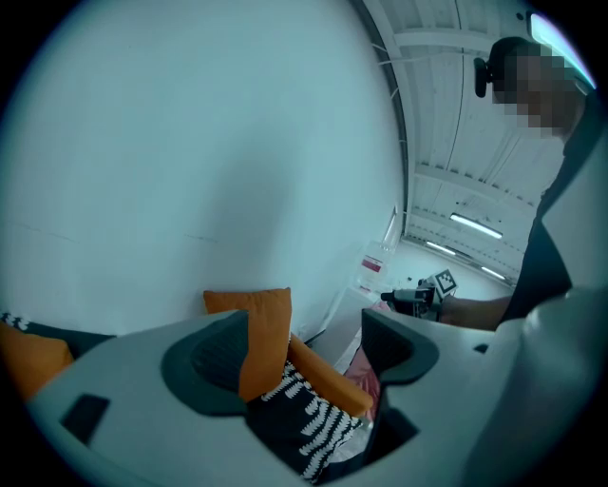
1. What depth does the camera see pixel 262,197 at in inches?
approx. 17.8 in
2. The pillow located at 266,338 is how far from pixel 262,197 in inches?
approx. 20.1 in
3. Please compute the straight-line distance between pixel 348,132 and pixel 372,198. Measure in inches.
approx. 28.6 in
4. How far does the pillow located at 266,338 lie from the point of view of this shot in inches?
approx. 18.6 in
5. Could you estimate how far pixel 348,132 is from the camera in inches?
approx. 26.0 in
6. Could you estimate how far pixel 372,198 is from the camera in inches?
approx. 48.6 in
7. Which sits closer to the camera, pixel 213,312 or pixel 293,198, in this frame?
pixel 213,312
